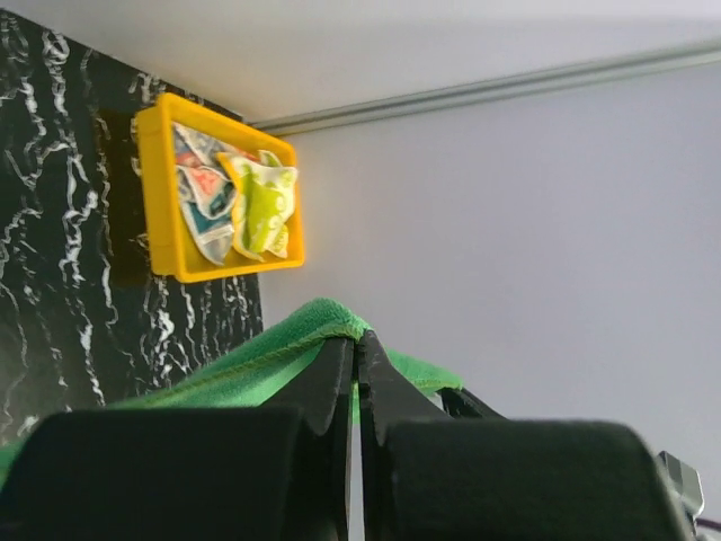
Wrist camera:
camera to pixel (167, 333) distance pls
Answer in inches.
~24.5 in
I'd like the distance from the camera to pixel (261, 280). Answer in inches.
~34.5 in
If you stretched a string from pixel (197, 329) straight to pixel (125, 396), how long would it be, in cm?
~15.7 cm
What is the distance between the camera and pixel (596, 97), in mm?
~723 mm
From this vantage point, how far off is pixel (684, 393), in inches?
~28.6 in
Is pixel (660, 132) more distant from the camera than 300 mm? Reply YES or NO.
YES
